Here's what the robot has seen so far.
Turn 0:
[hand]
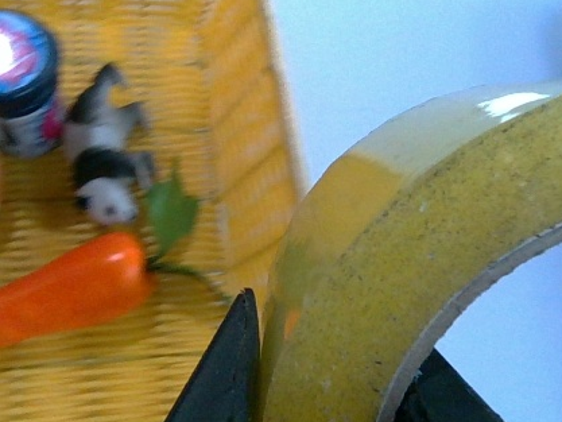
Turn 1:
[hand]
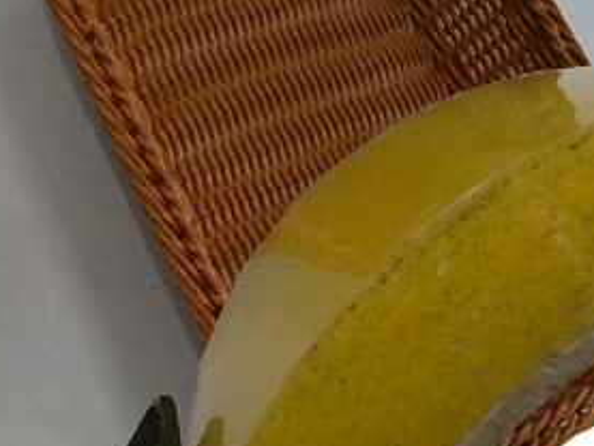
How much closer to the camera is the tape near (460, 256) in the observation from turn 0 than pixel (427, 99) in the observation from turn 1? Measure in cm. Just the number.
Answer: 39.1
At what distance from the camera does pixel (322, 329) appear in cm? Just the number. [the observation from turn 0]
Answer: 6.8
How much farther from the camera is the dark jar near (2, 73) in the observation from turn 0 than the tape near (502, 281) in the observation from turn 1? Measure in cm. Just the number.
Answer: 15.0
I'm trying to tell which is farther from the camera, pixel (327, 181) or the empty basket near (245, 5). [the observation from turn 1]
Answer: empty basket near (245, 5)
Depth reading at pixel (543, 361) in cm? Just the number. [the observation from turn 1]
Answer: 6.8
